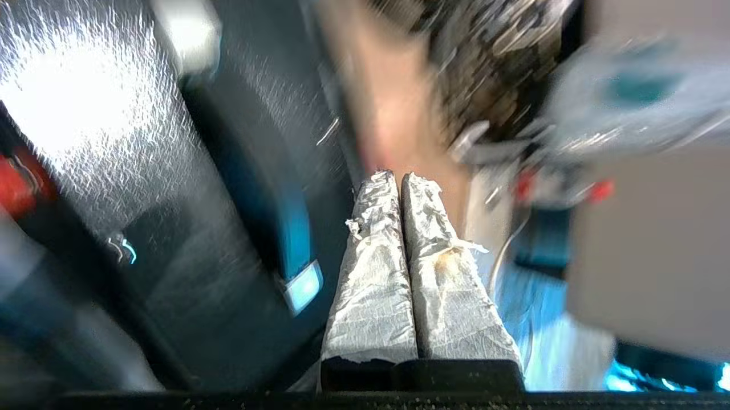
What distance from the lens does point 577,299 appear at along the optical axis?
78.0 centimetres

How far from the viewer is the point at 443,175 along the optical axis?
2.059ft

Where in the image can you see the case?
(85, 113)

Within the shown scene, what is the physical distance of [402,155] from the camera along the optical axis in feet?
1.77

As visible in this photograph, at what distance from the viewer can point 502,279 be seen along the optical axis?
2.793 ft

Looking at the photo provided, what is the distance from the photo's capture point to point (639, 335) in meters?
0.70

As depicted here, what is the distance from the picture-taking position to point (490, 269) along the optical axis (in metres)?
0.80

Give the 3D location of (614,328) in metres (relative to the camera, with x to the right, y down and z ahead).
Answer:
(0.504, 0.247, 0.730)

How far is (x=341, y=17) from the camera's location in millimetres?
437

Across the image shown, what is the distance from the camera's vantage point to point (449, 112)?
62.1 centimetres
